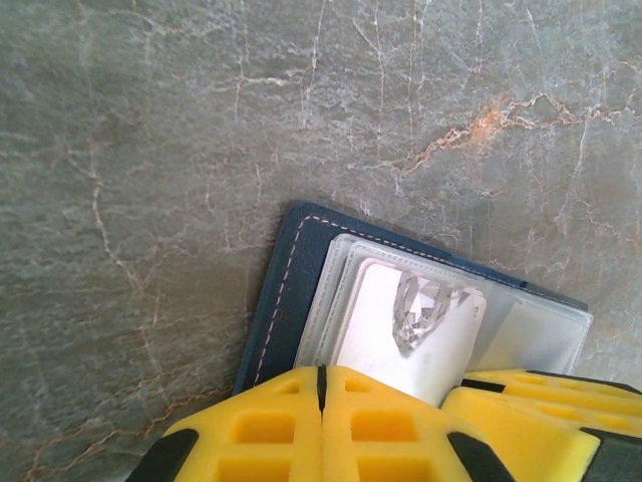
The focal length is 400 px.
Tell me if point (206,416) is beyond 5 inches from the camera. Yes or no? no
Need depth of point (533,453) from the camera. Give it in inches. 4 inches
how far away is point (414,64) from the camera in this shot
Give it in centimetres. 10 centimetres
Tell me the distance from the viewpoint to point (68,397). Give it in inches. 3 inches
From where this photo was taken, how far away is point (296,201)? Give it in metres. 0.09 metres
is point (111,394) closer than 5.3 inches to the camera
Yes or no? yes
